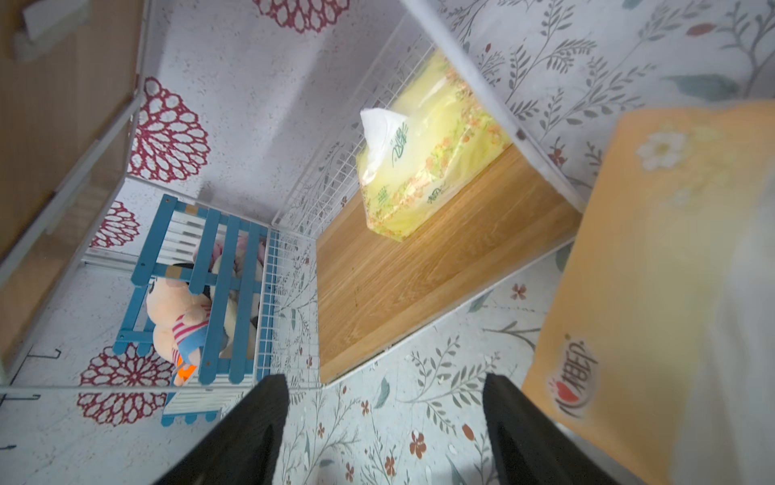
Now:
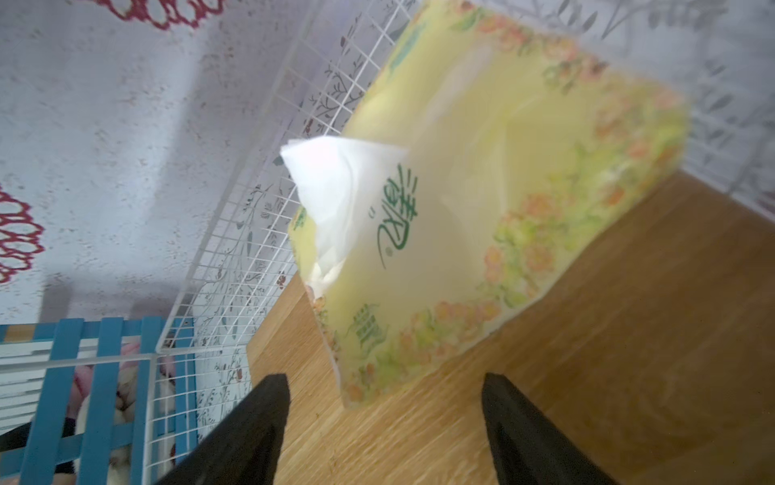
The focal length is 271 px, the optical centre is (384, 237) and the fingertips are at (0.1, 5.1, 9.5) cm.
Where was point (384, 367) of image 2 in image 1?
[385, 208]
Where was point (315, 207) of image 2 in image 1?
[370, 140]
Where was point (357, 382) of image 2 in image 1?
[374, 216]
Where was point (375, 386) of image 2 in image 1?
[381, 216]
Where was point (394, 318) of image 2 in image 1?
[393, 188]
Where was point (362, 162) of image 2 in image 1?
[391, 121]
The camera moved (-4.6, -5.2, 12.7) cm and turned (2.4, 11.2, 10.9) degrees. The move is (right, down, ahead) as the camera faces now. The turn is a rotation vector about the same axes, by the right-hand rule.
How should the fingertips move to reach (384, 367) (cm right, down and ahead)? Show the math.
Match in image 1: (385, 208)
Lens distortion: small, but non-square pixels can throw off triangulation
Depth by eye ≈ 9.9 cm
Right of the camera ≈ 0.0 cm
Down from the camera ≈ 4.4 cm
Offset = (right, down, depth) − fingertips = (0.0, 4.4, 9.9) − (0.1, 5.1, 9.5) = (-0.1, -0.7, 0.4) cm
Would closing now pinch that exact spot? maybe
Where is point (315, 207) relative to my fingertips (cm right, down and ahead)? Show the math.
Match in image 1: (370, 140)
Lens distortion: small, but non-square pixels can throw off triangulation
Depth by eye ≈ 11.7 cm
Right of the camera = (x − centre x) × depth ÷ focal length = (315 − 384) × 11.7 ÷ 271 = -3.0 cm
Down from the camera = (y − centre y) × depth ÷ focal length = (207 − 237) × 11.7 ÷ 271 = -1.3 cm
Offset = (right, down, depth) − fingertips = (-3.0, -1.3, 11.7) − (0.1, 5.1, 9.5) = (-3.1, -6.4, 2.2) cm
Would closing now pinch that exact spot? no
